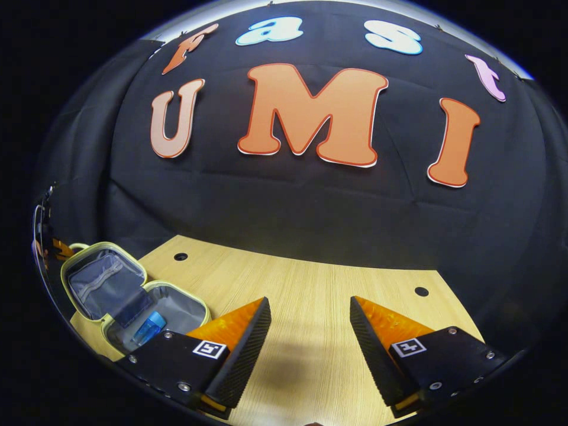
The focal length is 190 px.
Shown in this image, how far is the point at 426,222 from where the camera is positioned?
439mm

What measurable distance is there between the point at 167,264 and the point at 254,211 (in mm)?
391

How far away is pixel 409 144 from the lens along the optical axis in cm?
35.9

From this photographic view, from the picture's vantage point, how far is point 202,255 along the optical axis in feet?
2.073

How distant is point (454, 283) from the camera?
51.0 centimetres

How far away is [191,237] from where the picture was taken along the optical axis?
27.70 inches

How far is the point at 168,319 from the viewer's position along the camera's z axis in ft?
1.072

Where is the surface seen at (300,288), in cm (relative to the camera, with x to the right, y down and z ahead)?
(4.4, 24.7, 50.5)

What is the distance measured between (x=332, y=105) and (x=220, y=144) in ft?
1.046

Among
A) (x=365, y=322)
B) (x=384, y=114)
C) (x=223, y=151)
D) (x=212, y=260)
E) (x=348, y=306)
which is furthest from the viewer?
(x=212, y=260)

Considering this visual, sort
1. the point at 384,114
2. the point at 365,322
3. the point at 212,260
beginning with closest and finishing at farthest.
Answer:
the point at 365,322 → the point at 384,114 → the point at 212,260

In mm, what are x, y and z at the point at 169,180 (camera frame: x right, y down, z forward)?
(-417, -135, 582)

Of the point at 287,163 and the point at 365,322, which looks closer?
the point at 365,322

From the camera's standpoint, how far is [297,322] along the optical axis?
38.1 centimetres

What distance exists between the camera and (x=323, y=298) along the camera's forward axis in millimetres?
462

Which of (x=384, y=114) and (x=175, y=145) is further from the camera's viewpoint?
(x=175, y=145)

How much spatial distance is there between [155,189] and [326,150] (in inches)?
25.39

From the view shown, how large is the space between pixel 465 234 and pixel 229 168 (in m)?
0.799

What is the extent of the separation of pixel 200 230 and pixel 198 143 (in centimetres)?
35.7

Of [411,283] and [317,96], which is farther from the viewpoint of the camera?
[411,283]

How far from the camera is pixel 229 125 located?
45.2cm

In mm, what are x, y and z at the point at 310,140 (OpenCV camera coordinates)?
(58, -197, 419)

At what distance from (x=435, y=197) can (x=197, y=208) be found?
0.749 metres
